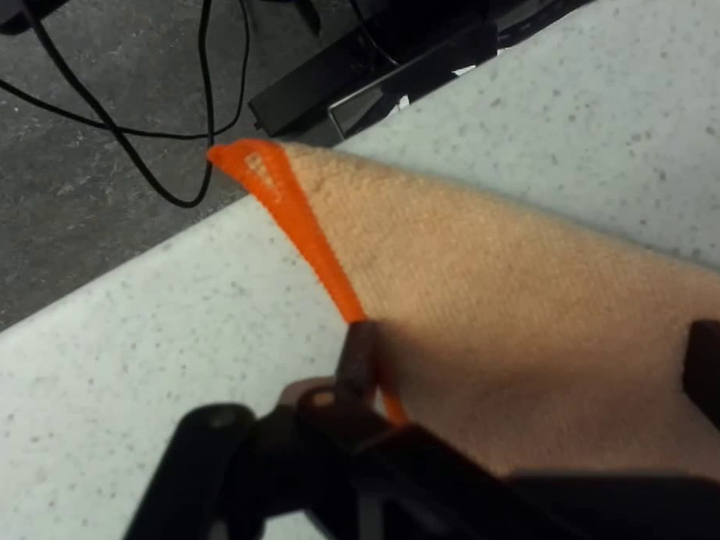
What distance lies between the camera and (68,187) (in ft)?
3.837

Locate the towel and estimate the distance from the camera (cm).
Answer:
[500, 252], 15.4 cm

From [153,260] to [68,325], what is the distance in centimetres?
3.3

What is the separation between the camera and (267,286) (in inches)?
6.76

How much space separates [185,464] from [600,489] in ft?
0.224

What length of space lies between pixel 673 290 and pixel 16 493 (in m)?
0.204

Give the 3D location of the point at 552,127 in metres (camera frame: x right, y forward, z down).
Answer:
(0.053, 0.155, -0.040)

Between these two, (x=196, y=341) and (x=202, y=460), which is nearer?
(x=202, y=460)

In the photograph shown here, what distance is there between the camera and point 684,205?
15.2cm

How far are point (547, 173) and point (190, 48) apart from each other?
3.511 ft

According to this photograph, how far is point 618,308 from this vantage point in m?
0.150

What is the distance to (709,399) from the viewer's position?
0.140 m

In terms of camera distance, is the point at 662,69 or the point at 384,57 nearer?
the point at 662,69

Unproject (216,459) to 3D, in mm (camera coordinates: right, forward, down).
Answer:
(-24, 100, 32)

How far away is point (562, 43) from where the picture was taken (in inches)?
6.02

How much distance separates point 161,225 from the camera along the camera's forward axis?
114.0cm

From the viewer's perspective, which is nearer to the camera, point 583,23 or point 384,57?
point 583,23

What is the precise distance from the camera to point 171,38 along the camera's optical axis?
1.096m
